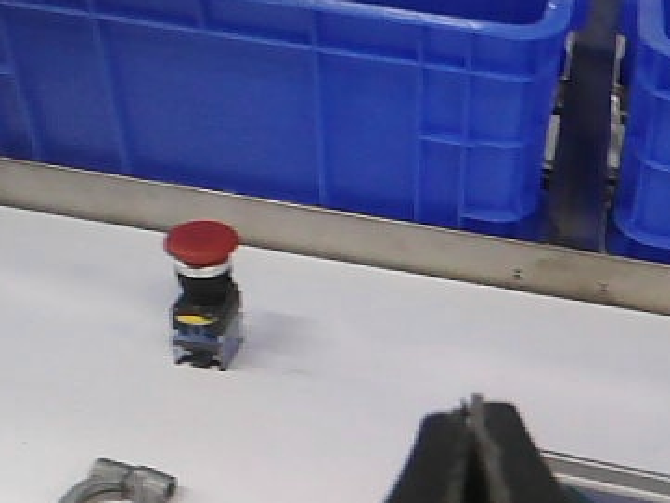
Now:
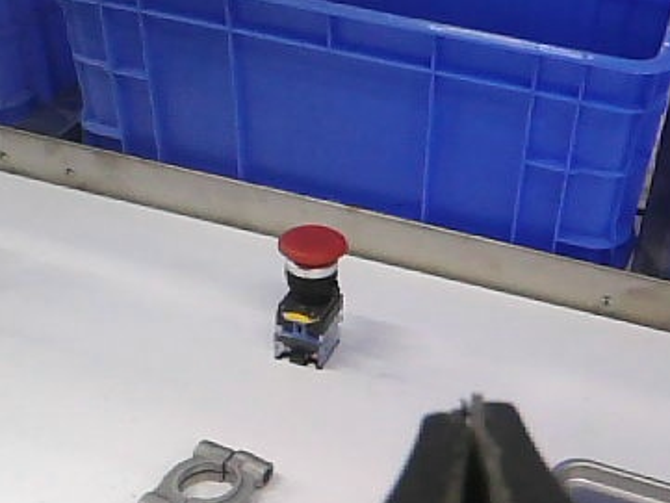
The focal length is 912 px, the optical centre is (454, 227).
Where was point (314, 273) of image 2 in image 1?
[206, 272]
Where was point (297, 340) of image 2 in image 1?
[196, 343]
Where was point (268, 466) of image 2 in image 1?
[170, 480]
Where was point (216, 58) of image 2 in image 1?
[83, 48]
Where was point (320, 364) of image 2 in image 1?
[223, 366]
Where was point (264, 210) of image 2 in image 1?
[155, 205]
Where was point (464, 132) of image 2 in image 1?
[357, 111]
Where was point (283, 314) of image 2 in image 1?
[177, 317]
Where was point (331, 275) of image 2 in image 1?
[224, 272]
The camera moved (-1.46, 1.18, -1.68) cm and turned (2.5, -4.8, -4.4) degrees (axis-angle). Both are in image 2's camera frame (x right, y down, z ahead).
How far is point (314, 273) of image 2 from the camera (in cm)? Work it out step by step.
Match in image 1: (206, 272)
Lens distortion: small
Corrected for the turn = (206, 272) rotated by (-2.5, 4.8, 4.4) degrees = (282, 295)
Disparity in x = 282 - 314 = -32 px
Pixels from centre = 282 - 454 = -172 px
Depth = (focal length * move right - pixels from centre * move ahead) / disparity = (912 * (-1.46) - (-172) * (-1.68)) / (-32) = (-1331.52 - 288.96) / (-32) = -1620.48 / (-32) = 50.6 cm
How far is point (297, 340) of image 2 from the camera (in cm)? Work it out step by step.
Match in image 1: (196, 343)
Lens distortion: small
Corrected for the turn = (196, 343) rotated by (-2.5, 4.8, 4.4) degrees = (266, 364)
Disparity in x = 266 - 297 = -31 px
Pixels from centre = 266 - 454 = -188 px
Depth = (focal length * move right - pixels from centre * move ahead) / disparity = (912 * (-1.46) - (-188) * (-1.68)) / (-31) = (-1331.52 - 315.84) / (-31) = -1647.36 / (-31) = 53.1 cm
